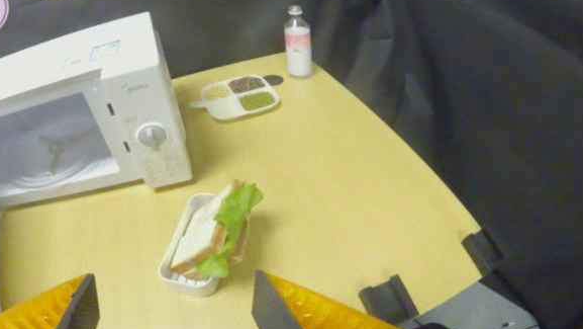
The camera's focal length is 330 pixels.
**Question:** How far from the camera would you say point (256, 34) is in inches? Roughly is fine. Digits only.
**Answer:** 32

**Question:** Can you estimate how far the microwave seen at (120, 79) is from point (157, 98) in inches? Roughly is fine. Digits only.
**Answer:** 2

**Question:** The divided dish seen at (238, 97) is less than 70 in from camera, true?
**Answer:** Yes.

**Question:** Identify the one closer to the camera: the microwave seen at (120, 79) or the bottle seen at (298, 42).
**Answer:** microwave

